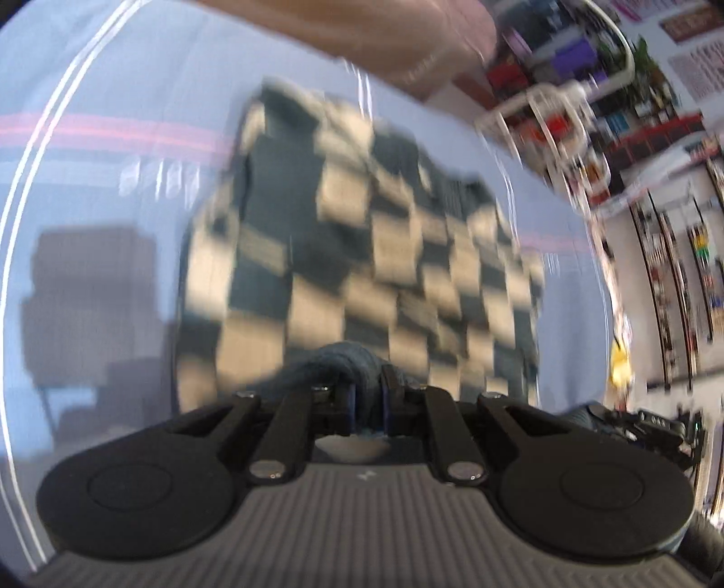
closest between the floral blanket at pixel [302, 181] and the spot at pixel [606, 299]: not in this picture
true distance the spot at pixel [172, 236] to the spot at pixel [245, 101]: 5.9 inches
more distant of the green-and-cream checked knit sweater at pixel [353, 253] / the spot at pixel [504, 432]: the green-and-cream checked knit sweater at pixel [353, 253]
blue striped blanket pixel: [104, 190]
